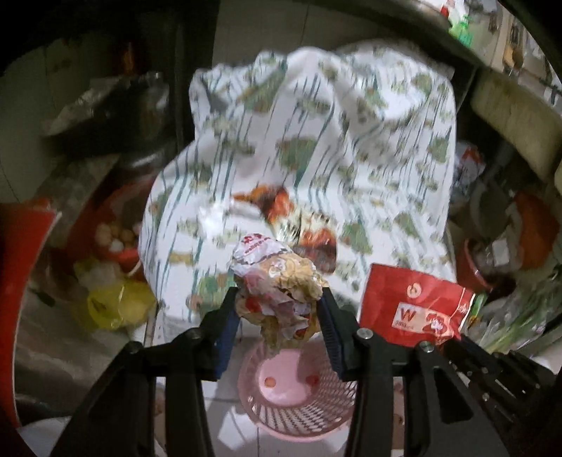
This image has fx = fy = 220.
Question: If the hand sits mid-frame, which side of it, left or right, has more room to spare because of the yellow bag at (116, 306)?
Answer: Right.

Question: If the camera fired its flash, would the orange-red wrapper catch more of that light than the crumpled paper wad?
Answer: No.

